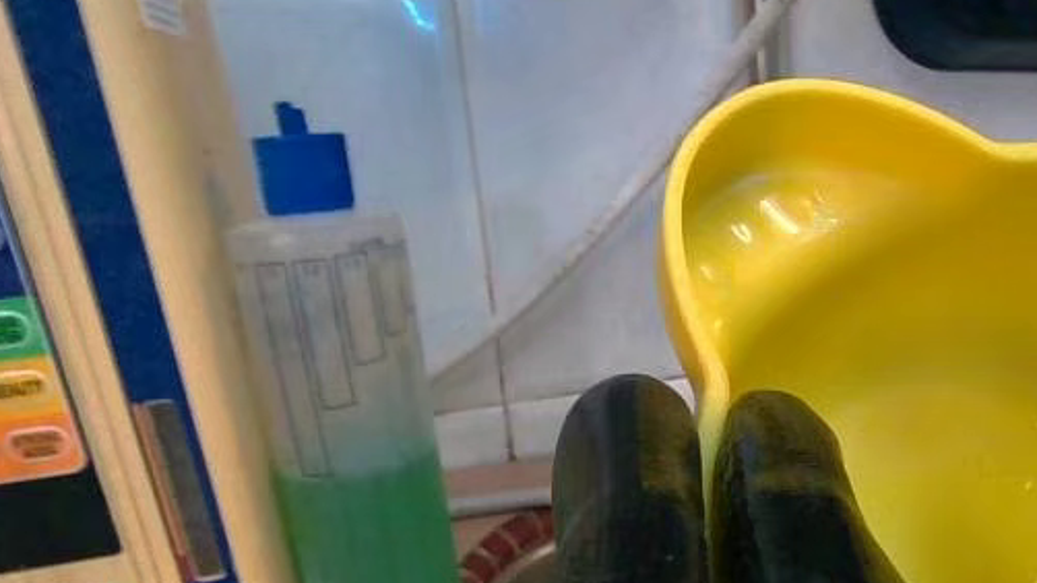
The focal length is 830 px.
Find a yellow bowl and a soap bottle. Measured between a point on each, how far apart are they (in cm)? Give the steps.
Yellow bowl: at (1004, 484), depth ~ 15.5 cm
Soap bottle: at (356, 441), depth ~ 28.6 cm
Difference across the image ~ 16.6 cm
Depth difference = 28.6 - 15.5 = 13.1 cm
Straight-line distance = sqrt(difference across the image**2 + depth difference**2) = sqrt(16.6**2 + 13.1**2) = 21.1 cm
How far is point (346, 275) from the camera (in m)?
0.272
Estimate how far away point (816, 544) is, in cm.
6.7
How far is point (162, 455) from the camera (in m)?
0.274
